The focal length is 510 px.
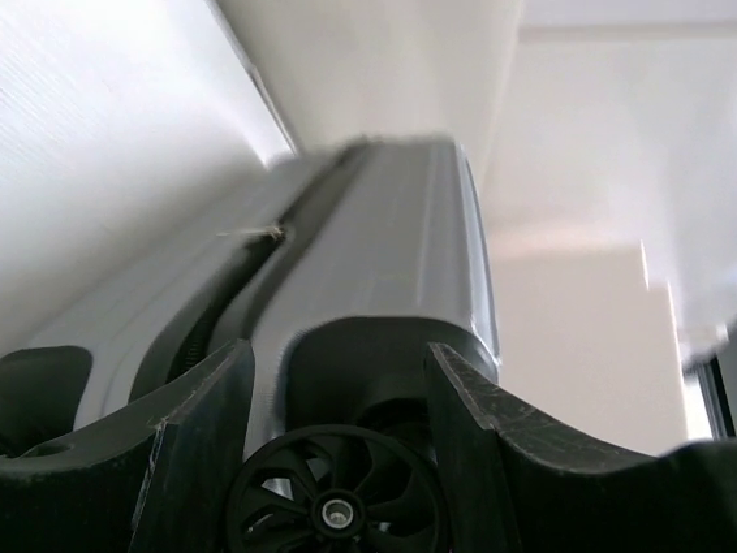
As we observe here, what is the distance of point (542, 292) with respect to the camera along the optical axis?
1.01 m

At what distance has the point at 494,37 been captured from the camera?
59.9 centimetres

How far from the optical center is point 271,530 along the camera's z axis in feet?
0.34

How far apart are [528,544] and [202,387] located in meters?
0.07

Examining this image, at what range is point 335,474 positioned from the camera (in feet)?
0.37

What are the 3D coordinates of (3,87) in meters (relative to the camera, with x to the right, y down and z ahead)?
(-0.187, -0.097, 0.256)

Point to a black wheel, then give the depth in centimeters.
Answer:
[337, 515], 10.5 centimeters

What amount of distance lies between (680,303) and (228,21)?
4.266 ft

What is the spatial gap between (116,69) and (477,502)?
36.7 centimetres

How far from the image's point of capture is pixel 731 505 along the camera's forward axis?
3.3 centimetres

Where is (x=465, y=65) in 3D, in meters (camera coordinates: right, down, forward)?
(0.120, -0.263, 0.636)

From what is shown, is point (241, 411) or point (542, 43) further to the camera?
point (542, 43)

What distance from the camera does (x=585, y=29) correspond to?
591 mm

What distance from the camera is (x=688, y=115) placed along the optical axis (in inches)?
27.84

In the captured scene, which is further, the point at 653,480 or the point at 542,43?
the point at 542,43

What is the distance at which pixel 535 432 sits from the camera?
79 millimetres

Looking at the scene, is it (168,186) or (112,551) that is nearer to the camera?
(112,551)

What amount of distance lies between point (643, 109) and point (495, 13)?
27.7 cm
